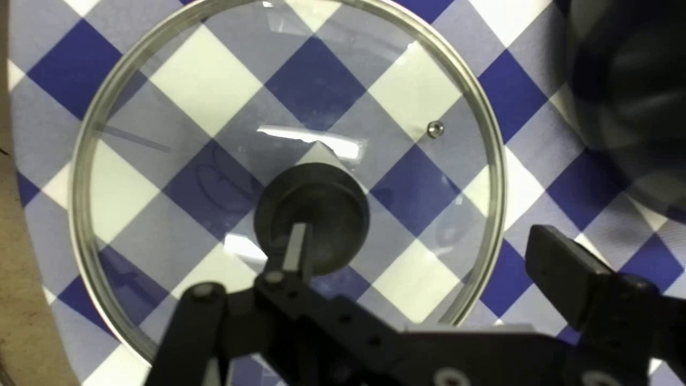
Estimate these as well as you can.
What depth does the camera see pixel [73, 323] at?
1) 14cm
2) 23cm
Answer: 2
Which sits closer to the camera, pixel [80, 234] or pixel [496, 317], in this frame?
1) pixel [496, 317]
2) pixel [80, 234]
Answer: 2
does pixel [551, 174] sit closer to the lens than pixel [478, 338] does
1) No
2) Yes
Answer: 1
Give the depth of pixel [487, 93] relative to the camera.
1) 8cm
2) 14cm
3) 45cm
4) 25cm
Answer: 4
